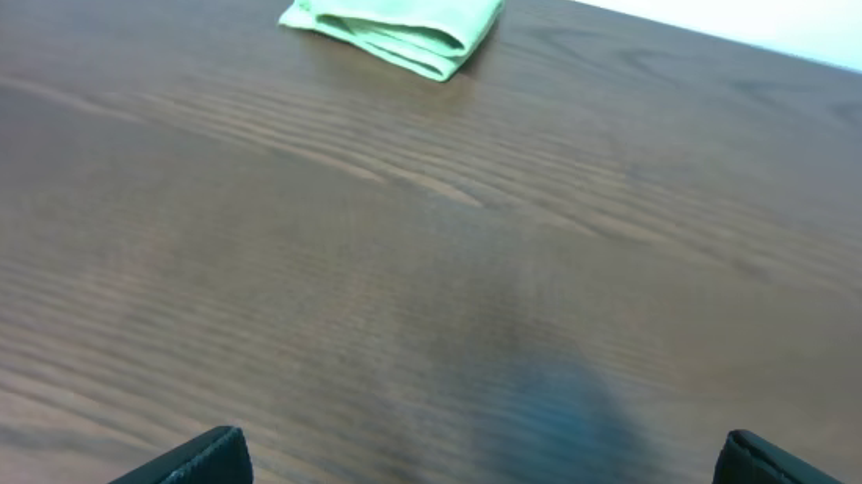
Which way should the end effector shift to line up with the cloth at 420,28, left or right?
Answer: Left
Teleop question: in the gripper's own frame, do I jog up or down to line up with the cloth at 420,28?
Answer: Up
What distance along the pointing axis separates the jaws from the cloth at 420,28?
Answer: 36.3 centimeters
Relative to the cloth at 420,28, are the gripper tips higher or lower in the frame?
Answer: Lower
